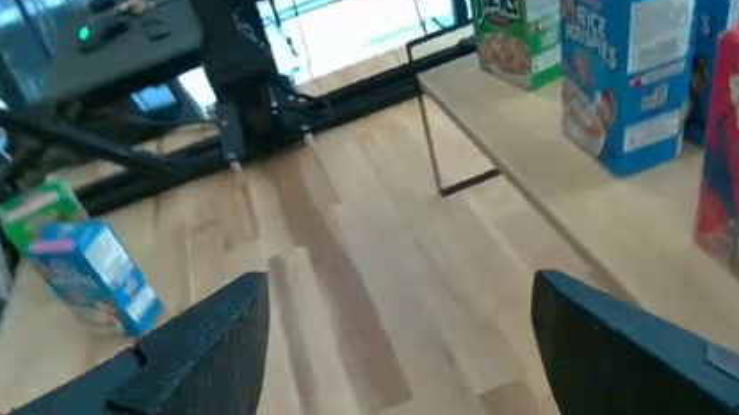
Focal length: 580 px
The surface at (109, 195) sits 0.799 m from the camera.
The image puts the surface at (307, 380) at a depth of 0.494 m.
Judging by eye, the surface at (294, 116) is 0.815 m from the camera.
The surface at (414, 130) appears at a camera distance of 0.762 m.
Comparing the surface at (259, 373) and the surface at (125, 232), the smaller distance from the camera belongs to the surface at (259, 373).
